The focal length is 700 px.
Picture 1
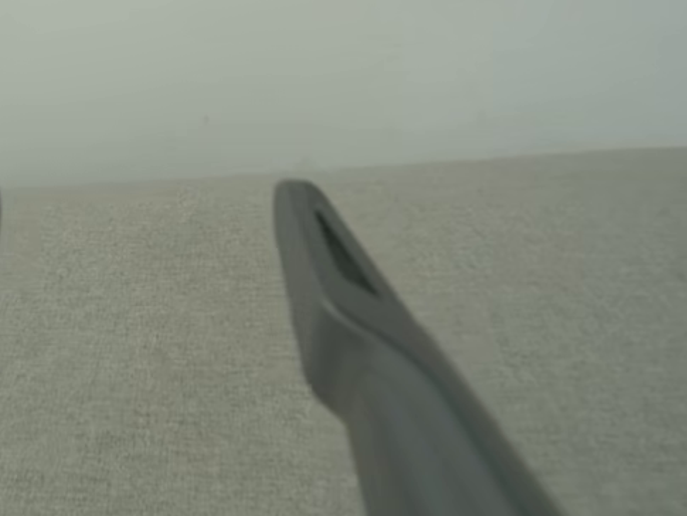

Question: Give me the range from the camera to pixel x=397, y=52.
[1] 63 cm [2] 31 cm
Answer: 1

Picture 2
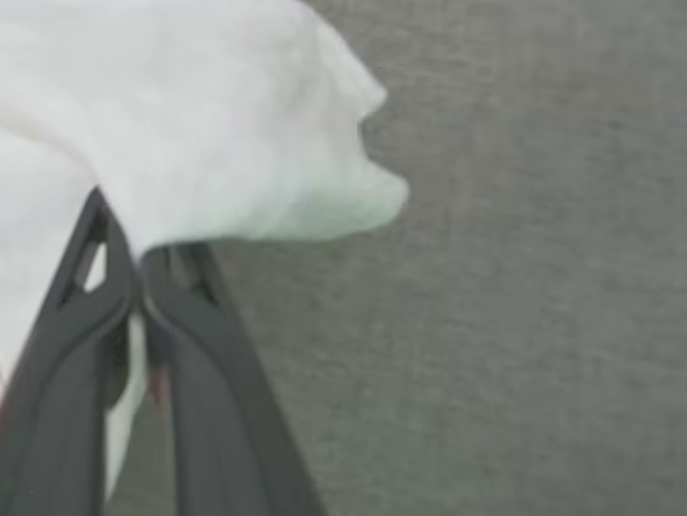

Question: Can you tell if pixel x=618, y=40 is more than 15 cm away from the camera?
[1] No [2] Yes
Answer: 2

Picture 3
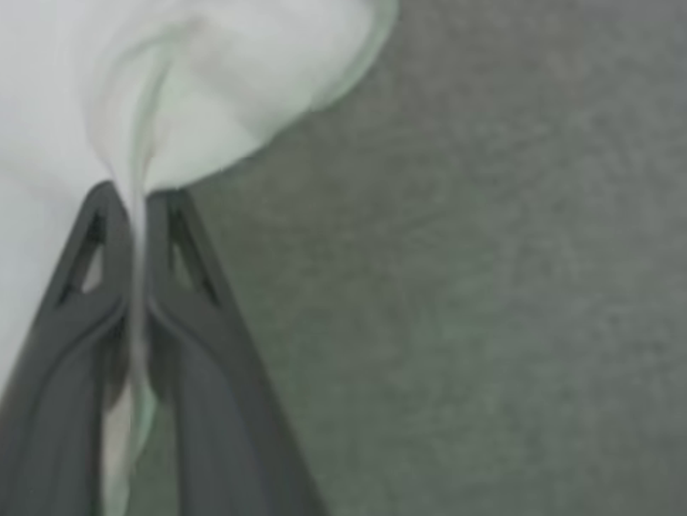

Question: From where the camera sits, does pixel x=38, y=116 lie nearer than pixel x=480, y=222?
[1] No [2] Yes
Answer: 2

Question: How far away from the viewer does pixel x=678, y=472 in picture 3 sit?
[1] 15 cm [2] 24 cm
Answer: 1

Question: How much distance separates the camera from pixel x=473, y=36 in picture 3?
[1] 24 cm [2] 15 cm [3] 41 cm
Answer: 2

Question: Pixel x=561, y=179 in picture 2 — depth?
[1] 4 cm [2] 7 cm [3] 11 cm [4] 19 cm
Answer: 4

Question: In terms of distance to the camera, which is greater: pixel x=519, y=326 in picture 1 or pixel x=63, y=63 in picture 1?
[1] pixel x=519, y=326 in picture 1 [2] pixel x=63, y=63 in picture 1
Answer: 2

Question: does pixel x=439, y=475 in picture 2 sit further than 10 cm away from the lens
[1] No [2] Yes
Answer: 2

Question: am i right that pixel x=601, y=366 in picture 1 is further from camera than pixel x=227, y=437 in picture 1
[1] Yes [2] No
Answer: 1

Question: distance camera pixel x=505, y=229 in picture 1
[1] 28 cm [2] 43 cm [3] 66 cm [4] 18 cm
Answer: 2

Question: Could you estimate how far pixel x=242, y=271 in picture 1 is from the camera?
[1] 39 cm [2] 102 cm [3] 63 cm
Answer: 1

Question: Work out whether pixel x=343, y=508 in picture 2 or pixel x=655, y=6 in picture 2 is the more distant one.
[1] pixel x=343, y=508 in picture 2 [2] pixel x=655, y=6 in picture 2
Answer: 2

